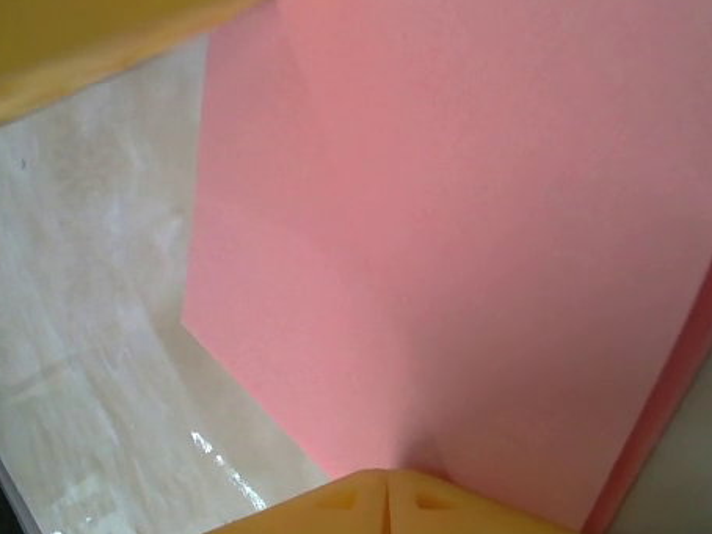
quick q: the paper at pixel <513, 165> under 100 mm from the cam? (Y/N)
Y

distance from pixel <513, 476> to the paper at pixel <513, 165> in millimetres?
39

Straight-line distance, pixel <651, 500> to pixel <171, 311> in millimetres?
108

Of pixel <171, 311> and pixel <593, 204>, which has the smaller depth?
pixel <593, 204>

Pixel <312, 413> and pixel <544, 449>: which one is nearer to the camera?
pixel <544, 449>

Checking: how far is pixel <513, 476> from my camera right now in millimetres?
77

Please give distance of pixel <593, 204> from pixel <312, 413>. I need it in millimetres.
64

